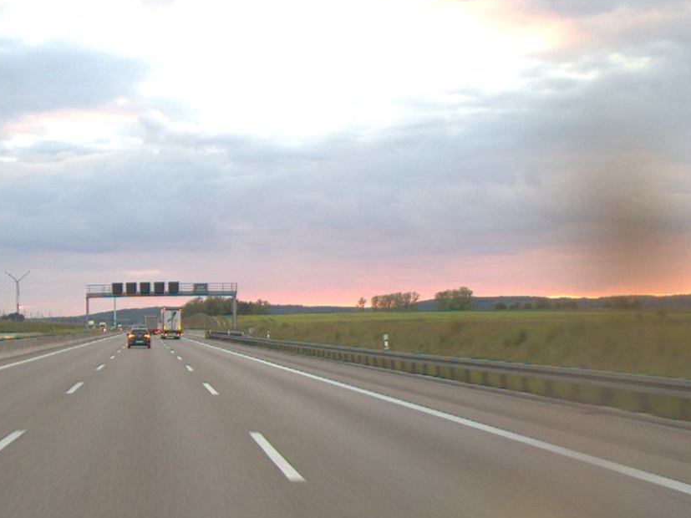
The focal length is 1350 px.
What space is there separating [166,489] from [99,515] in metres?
1.77

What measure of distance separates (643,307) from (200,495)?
25.9 metres

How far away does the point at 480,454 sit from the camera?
1677 cm

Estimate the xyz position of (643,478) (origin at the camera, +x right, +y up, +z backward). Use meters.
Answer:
(3.07, -2.17, -14.34)

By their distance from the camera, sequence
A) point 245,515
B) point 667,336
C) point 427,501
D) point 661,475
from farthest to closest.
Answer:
point 667,336, point 661,475, point 427,501, point 245,515

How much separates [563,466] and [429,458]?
158cm

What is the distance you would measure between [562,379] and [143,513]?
22830 millimetres

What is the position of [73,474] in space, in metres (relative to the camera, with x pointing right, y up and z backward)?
(-2.78, -2.11, -13.57)

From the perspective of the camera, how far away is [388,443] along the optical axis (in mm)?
18098

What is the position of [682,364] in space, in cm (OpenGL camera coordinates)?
(649, -198, -2709)

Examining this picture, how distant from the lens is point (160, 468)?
14.3m

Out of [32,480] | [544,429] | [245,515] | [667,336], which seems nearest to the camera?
[245,515]

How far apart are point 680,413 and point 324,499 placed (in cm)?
1358

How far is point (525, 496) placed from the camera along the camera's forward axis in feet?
41.2

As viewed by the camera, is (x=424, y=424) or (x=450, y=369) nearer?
(x=424, y=424)

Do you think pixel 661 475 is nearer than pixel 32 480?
No

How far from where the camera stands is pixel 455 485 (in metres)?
13.3

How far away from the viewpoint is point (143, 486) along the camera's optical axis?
1265cm

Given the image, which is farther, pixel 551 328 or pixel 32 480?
pixel 551 328

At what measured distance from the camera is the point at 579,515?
11.4 m

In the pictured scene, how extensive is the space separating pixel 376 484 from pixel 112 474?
273 cm

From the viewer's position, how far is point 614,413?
83.7 ft

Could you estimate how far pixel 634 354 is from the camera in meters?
30.3
